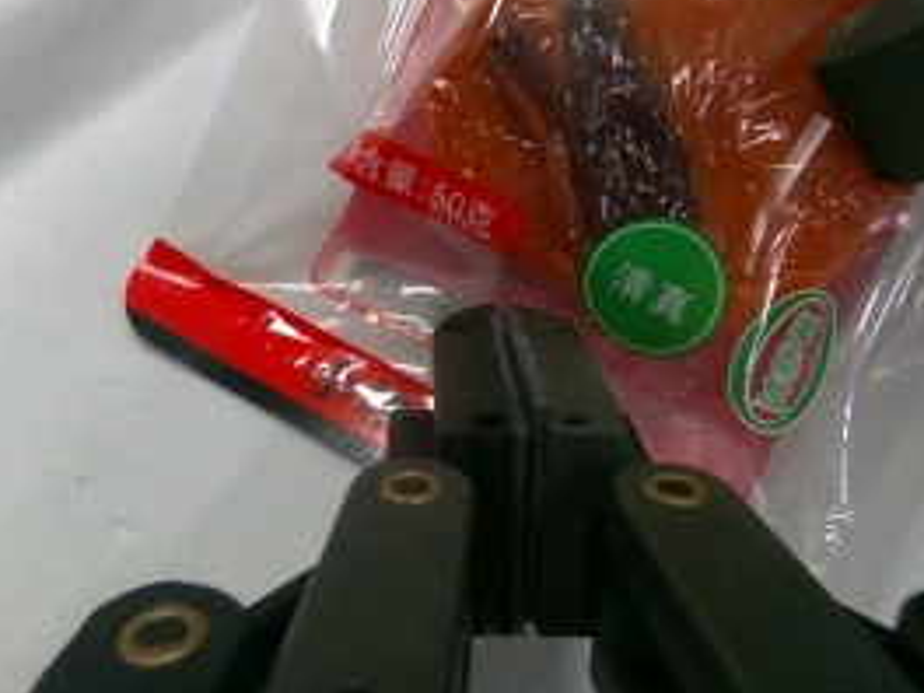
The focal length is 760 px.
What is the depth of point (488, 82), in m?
0.10
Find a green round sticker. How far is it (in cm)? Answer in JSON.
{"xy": [656, 274], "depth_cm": 9.6}
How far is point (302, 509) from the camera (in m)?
0.11
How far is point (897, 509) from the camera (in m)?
0.11
